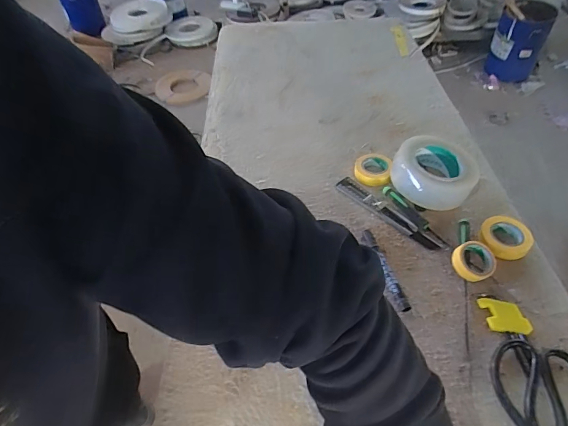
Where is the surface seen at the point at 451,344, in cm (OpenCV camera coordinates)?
(19.8, 15.5, 45.7)

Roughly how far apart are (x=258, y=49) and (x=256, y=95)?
0.746 ft

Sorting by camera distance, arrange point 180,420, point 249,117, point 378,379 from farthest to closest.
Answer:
point 249,117 → point 180,420 → point 378,379

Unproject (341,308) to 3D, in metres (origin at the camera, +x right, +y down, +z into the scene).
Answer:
(0.035, 0.059, 0.238)

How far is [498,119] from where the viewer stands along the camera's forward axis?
84.12 inches

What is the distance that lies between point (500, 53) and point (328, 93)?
1.98m

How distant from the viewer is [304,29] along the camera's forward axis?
1.06 meters

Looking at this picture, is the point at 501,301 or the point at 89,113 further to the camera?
the point at 501,301

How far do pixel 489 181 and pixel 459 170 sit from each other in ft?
0.20

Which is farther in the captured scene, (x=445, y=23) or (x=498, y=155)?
(x=445, y=23)

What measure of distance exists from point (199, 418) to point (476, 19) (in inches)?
103.39

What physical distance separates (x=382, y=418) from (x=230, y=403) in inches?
9.29

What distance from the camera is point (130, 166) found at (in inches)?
8.34

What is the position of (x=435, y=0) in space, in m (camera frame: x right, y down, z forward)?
(0.930, -1.307, 2.383)

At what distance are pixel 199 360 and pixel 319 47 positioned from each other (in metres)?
0.80

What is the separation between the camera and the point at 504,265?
529 millimetres

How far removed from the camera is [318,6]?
2545 millimetres

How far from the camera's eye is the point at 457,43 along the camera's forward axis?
2.41 meters

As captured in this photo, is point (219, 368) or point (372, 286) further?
point (219, 368)

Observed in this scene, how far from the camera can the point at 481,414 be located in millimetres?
405

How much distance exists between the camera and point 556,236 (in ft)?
6.24

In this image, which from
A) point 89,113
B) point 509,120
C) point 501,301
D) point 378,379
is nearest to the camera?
point 89,113

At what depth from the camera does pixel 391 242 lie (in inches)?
22.33
